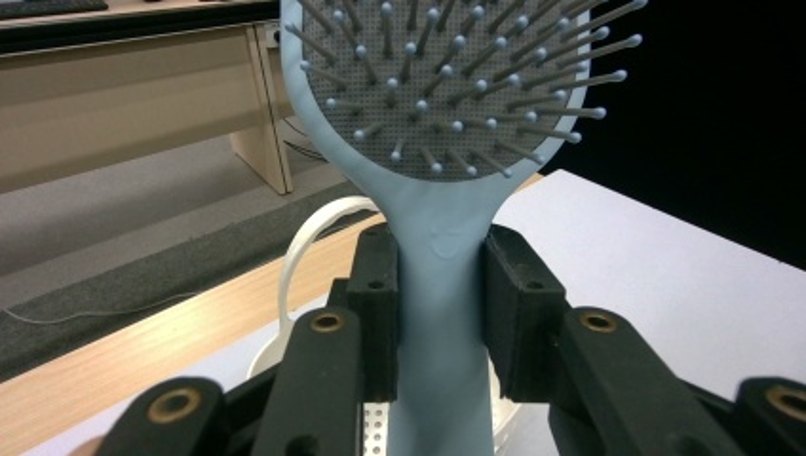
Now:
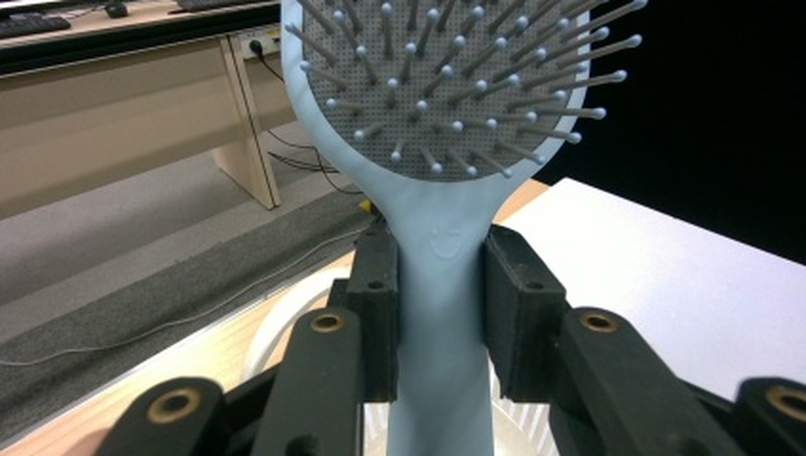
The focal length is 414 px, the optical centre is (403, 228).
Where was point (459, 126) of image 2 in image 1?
moved
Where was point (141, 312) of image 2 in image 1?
[155, 283]
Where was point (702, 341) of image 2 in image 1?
[662, 307]
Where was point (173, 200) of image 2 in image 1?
[190, 180]
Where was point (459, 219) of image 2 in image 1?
moved
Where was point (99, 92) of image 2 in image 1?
[130, 71]
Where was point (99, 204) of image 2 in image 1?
[119, 180]
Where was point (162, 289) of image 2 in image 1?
[175, 263]
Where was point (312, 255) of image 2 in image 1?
hidden
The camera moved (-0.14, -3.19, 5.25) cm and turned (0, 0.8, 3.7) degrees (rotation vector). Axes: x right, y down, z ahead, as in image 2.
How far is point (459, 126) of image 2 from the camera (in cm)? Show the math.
Same point in image 1: it moved, so can't triangulate
Depth by eye ≈ 8.8 cm
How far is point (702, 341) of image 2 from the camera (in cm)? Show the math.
Same point in image 1: (662, 307)
Lens distortion: small
With the camera's turn undone = (662, 307) rotated by (0, -0.8, -3.7) degrees = (659, 290)
Disparity in y = 290 − 341 = -51 px
Pixels from centre = 290 − 228 = 62 px
Depth = (focal length × move down − pixels from centre × move ahead) ÷ disparity = (414 × (-3.19) − 62 × 5.25) ÷ (-51) = (-1320.66 − 325.5) ÷ (-51) = -1646.16 ÷ (-51) = 32.3 cm
